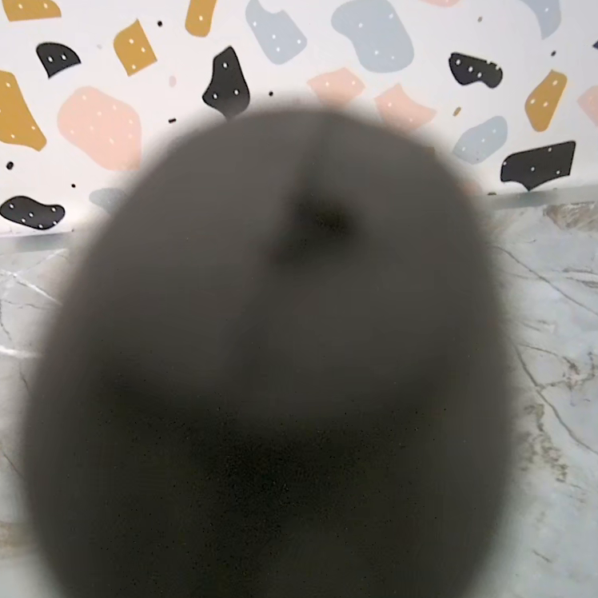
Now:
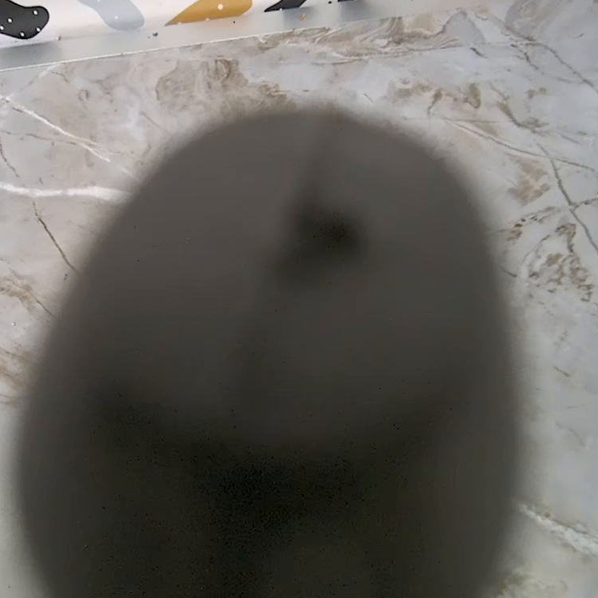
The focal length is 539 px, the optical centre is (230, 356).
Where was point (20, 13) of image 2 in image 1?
[40, 210]
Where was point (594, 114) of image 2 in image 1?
[552, 306]
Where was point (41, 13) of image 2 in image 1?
[59, 210]
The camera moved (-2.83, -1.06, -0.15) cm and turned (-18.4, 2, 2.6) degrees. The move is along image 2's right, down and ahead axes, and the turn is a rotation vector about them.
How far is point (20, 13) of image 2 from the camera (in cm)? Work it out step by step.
Same point in image 1: (40, 210)
Lens distortion: small, but non-square pixels can throw off triangulation
Estimated depth: about 36.7 cm
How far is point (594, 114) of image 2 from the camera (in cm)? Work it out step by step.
Same point in image 1: (552, 306)
Lens distortion: small, but non-square pixels can throw off triangulation
Estimated depth: about 31.9 cm
